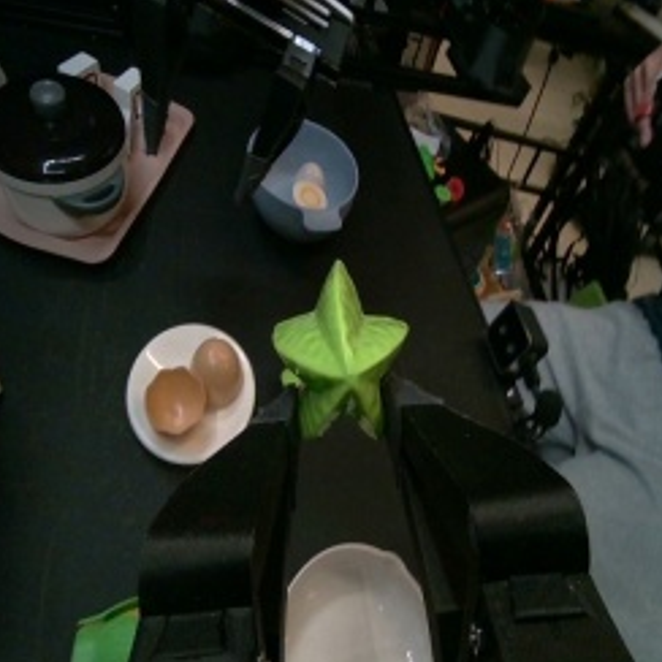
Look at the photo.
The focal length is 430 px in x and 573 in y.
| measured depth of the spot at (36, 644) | 254 mm |
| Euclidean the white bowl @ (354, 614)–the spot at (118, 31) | 591 mm |
